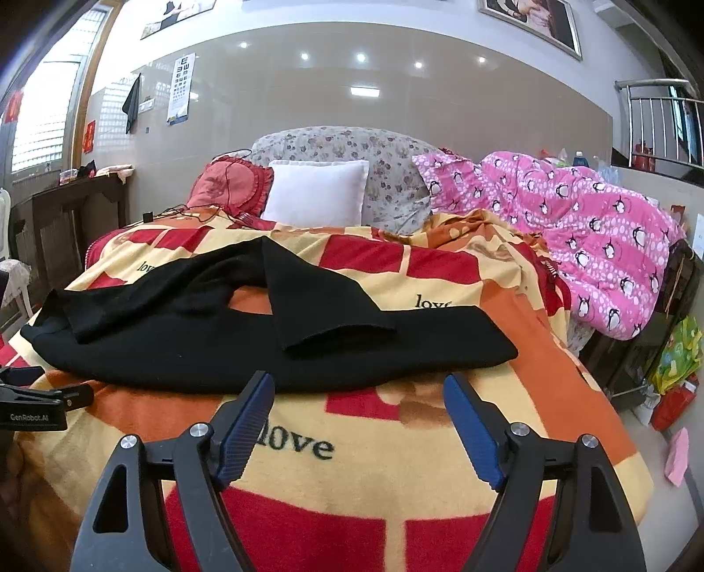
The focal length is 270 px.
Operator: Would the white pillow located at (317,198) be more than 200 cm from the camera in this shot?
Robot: No.
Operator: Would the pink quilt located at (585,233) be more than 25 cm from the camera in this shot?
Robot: Yes.
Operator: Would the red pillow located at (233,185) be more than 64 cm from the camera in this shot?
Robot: Yes.
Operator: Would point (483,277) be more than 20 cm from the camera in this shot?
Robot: Yes.
